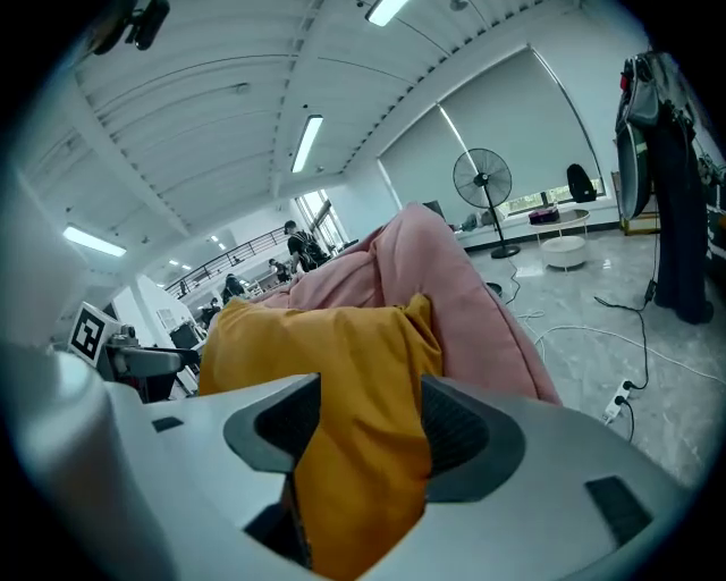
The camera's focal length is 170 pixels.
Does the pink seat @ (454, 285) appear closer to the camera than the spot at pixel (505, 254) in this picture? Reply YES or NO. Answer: YES
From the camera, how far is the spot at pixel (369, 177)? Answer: 12.0 ft
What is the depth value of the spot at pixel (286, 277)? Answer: 16.4 ft
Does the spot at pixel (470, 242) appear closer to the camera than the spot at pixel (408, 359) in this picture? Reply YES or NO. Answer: NO
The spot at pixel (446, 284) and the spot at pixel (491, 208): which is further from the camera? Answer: The spot at pixel (491, 208)
